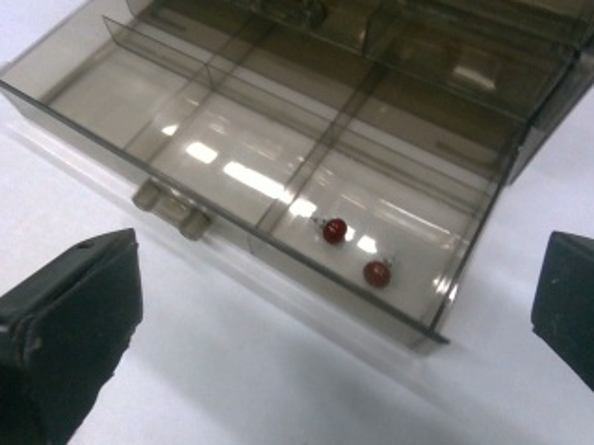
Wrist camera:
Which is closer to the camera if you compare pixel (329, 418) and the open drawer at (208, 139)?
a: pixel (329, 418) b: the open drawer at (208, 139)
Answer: a
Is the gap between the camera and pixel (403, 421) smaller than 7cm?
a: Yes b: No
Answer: b
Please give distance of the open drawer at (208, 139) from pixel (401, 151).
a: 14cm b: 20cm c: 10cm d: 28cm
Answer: c
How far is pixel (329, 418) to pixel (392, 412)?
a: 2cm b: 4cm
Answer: a
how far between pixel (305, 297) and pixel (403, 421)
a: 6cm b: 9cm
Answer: a
